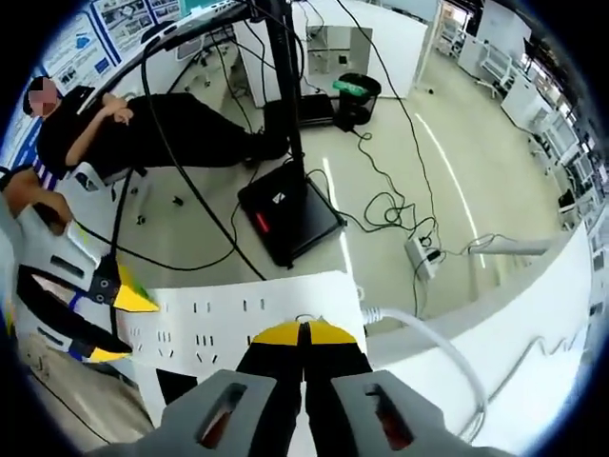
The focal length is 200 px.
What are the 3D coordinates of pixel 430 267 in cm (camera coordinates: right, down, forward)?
(55.2, 15.5, 74.1)

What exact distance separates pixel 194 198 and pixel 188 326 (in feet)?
3.81

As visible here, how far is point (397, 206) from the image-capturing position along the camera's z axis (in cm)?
95.6

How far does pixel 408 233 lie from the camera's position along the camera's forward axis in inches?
35.58

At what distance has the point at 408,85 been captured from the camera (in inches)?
43.27

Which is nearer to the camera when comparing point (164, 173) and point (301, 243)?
point (301, 243)

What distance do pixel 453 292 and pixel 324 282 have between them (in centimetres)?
103.5

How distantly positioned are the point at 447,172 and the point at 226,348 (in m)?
1.41

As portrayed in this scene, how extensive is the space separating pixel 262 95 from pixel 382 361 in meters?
1.59

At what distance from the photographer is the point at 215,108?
4.593 ft

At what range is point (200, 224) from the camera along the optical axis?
1029mm

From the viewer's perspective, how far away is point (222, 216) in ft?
3.36

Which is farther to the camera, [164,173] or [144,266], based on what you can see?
[164,173]

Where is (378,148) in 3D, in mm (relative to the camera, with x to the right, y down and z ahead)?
(454, -511, 1094)

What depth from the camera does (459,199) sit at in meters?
0.95

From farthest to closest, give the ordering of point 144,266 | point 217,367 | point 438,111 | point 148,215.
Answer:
point 438,111, point 148,215, point 144,266, point 217,367

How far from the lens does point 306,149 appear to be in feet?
3.70
